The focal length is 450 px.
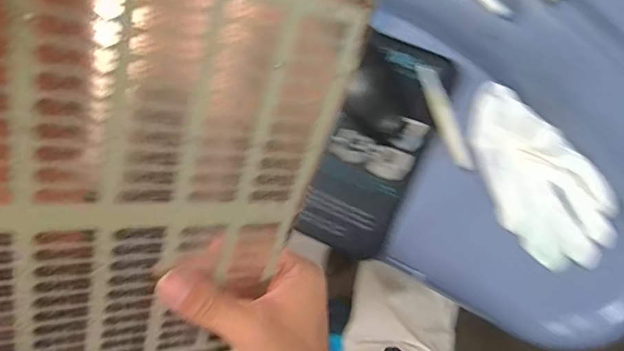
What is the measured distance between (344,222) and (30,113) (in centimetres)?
25.0

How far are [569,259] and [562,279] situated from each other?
0.69 inches

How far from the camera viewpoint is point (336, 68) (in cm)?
22.1

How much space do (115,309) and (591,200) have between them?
1.151 ft

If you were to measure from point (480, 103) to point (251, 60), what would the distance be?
25.3 centimetres

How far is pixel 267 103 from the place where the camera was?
0.216 m

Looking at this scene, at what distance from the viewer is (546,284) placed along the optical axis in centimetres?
34.5

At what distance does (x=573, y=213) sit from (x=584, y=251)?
3.1cm

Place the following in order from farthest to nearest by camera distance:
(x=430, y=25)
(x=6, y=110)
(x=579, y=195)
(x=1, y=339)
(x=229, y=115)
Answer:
(x=430, y=25)
(x=579, y=195)
(x=1, y=339)
(x=229, y=115)
(x=6, y=110)

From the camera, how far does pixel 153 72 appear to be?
7.28 inches

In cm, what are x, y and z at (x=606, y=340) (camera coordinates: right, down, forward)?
(24.4, 13.7, 34.4)

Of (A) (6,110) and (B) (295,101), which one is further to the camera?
(B) (295,101)

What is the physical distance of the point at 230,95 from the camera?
20.6 centimetres

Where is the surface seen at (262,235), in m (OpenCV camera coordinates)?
(-0.027, 0.034, 0.263)

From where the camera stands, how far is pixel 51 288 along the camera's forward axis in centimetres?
23.3

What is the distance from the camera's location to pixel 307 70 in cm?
21.5

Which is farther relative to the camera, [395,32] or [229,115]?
[395,32]

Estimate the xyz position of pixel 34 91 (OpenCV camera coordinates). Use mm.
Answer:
(-99, -31, 176)

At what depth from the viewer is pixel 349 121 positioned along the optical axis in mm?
405

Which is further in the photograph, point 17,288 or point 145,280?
point 145,280

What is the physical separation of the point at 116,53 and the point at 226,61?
4.1 cm

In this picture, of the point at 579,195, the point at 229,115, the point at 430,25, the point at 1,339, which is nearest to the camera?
the point at 229,115

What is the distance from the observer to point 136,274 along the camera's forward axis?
9.80 inches
